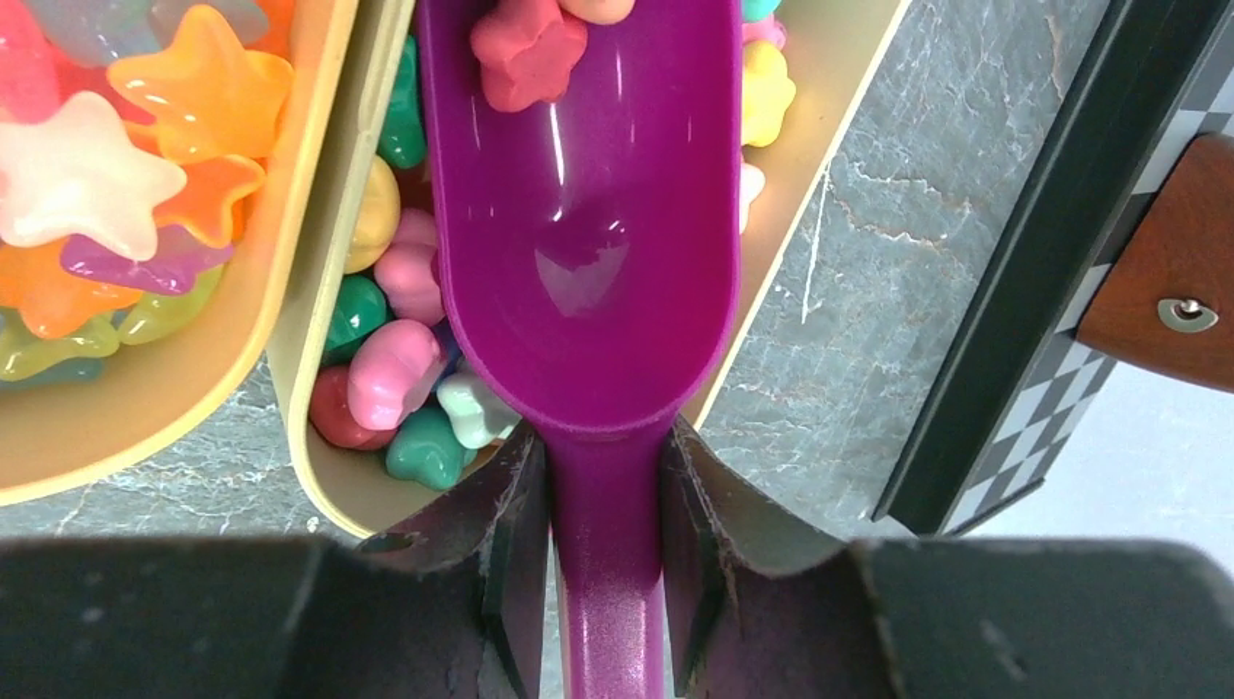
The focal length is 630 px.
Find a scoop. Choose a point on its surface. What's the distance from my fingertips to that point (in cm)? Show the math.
Where the fingertips would meet: pixel (607, 422), depth ≈ 15.0 cm
Scoop: pixel (584, 182), depth ≈ 13.7 cm
Forward = object depth − fingertip depth = 13.7 − 15.0 = -1.3 cm
Right of the fingertips ≈ -0.5 cm
Down from the fingertips ≈ -5.3 cm
Distance = √(forward² + right² + down²) = √((-1.3)² + (-0.5)² + (-5.3)²) = 5.5 cm
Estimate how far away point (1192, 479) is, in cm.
45.2
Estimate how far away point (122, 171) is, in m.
0.083
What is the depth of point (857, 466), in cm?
35.2
